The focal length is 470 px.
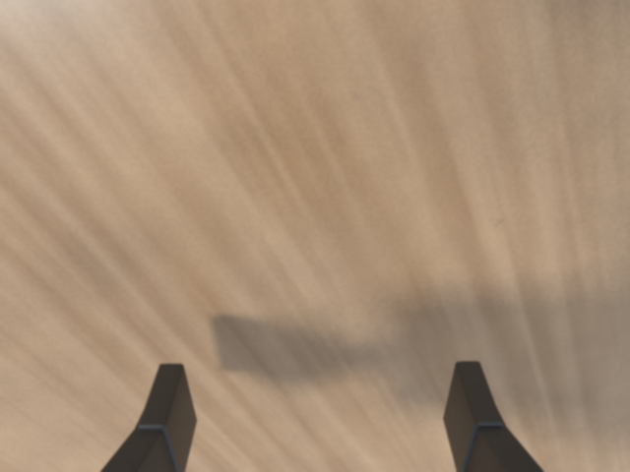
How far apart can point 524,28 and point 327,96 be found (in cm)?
4.2

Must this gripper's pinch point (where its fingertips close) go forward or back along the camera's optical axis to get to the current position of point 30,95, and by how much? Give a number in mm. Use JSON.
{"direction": "back", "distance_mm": 28}

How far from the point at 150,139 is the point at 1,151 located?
3.4cm

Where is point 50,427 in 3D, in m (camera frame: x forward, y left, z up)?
(0.164, 0.092, -0.066)

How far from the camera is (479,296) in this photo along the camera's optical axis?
137 millimetres

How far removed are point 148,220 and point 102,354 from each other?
0.053 m

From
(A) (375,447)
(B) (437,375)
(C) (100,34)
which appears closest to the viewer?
(C) (100,34)

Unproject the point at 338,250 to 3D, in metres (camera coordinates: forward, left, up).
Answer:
(0.125, -0.006, -0.004)

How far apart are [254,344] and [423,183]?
0.232ft

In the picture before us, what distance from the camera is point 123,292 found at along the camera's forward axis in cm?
13.1

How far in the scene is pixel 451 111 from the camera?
105mm

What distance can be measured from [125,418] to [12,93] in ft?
0.369

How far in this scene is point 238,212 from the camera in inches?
4.62

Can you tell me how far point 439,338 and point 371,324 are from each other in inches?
0.89

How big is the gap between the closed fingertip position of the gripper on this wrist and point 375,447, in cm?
6.8

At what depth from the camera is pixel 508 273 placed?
132mm

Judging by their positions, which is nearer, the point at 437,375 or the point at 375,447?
the point at 437,375

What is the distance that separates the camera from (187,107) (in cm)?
10.2

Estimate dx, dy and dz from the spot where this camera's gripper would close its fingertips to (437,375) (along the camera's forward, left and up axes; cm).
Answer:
(2.9, -3.9, -0.4)

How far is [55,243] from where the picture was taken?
0.396 feet

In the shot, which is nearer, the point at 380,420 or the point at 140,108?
the point at 140,108

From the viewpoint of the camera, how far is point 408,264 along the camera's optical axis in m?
0.129

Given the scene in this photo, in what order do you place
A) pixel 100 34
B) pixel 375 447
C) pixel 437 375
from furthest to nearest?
pixel 375 447 > pixel 437 375 > pixel 100 34

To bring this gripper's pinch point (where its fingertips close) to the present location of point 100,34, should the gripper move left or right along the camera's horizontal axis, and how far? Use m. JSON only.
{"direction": "left", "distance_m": 0.043}

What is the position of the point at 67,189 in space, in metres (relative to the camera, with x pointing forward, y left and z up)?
(0.112, 0.058, 0.011)

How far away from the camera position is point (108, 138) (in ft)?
0.345
